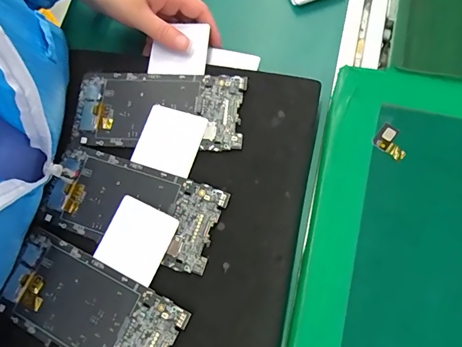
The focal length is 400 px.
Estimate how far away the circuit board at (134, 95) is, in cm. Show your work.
Edge pixels: (76, 110), (239, 117)
Physical size ≈ 14.8 cm
Size in pixels = √((239 − 76)² + (117 − 110)²) = 163 px
Distance from the camera = focal length × physical size / size in pixels = 400 × 14.8 / 163 = 36.3 cm
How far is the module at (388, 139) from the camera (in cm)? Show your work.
Edge pixels: (376, 134), (405, 155)
Physical size ≈ 3.2 cm
Size in pixels = √((405 − 376)² + (155 − 134)²) = 36 px
Distance from the camera = focal length × physical size / size in pixels = 400 × 3.2 / 36 = 35.6 cm
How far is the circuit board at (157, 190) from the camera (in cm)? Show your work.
Edge pixels: (51, 181), (209, 236)
Physical size ≈ 14.0 cm
Size in pixels = √((209 − 51)² + (236 − 181)²) = 167 px
Distance from the camera = focal length × physical size / size in pixels = 400 × 14.0 / 167 = 33.5 cm
